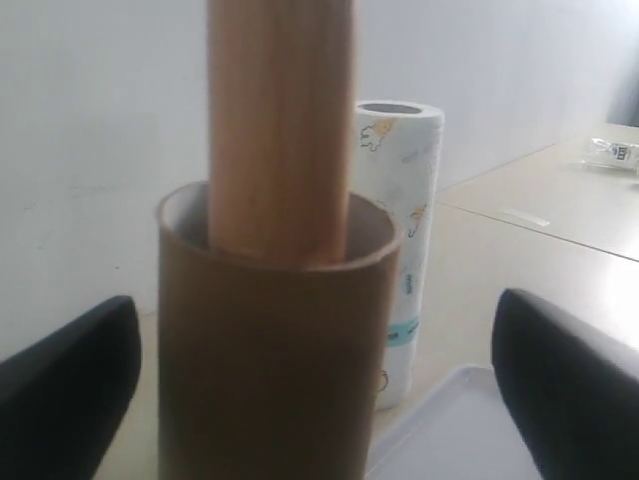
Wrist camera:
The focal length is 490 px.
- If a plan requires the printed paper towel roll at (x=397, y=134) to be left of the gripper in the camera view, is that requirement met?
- no
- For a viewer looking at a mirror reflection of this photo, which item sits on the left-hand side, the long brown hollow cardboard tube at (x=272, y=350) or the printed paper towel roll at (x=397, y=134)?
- the printed paper towel roll
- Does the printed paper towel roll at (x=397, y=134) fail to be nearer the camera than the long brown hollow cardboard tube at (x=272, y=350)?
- yes
